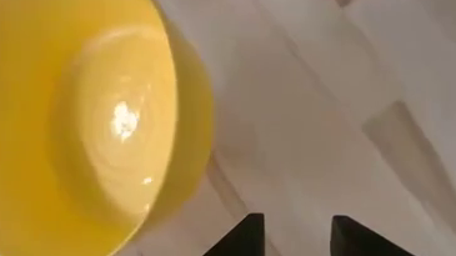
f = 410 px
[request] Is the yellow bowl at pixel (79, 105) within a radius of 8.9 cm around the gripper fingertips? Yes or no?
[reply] No.
